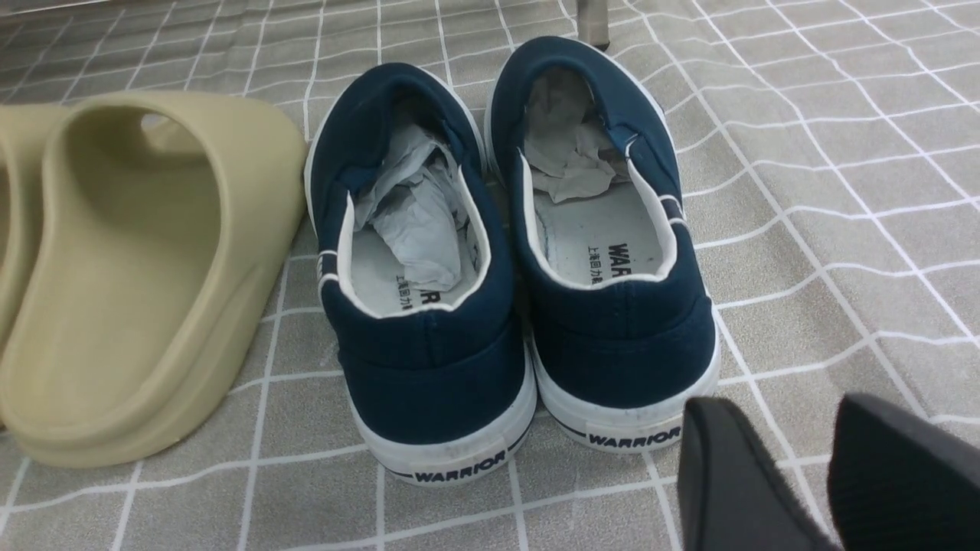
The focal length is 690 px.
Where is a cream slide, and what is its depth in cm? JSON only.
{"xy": [174, 196], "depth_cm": 37.9}
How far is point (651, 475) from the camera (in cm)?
24.5
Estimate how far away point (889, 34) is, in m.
0.457
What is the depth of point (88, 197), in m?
0.340
